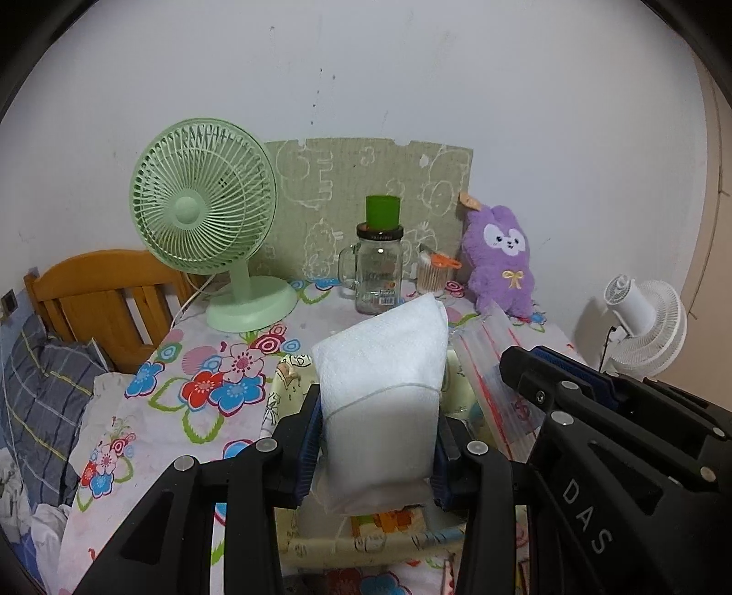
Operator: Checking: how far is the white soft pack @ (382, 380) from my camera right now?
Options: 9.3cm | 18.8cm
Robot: 9.3cm
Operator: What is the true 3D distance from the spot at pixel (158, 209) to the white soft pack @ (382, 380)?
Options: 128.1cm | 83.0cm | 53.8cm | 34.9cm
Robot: 34.9cm
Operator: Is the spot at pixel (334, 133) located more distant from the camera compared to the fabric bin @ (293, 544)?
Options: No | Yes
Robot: Yes
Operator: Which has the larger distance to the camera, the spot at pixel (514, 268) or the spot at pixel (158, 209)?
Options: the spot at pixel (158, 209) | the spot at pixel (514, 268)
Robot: the spot at pixel (514, 268)
